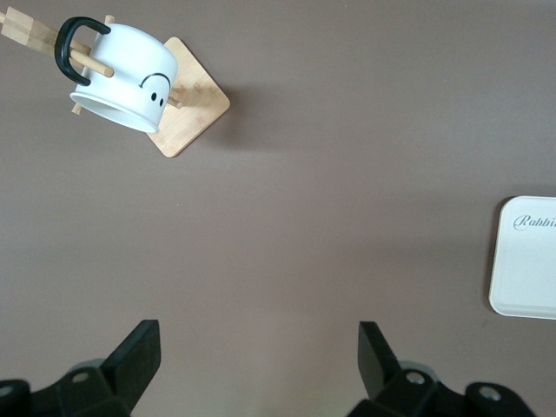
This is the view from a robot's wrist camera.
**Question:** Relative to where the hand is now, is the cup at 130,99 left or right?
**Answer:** Left

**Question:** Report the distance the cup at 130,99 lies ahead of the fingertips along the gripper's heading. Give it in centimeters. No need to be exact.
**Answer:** 19 cm

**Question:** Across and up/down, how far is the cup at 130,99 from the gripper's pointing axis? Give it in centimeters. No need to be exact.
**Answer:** Left by 14 cm and up by 16 cm

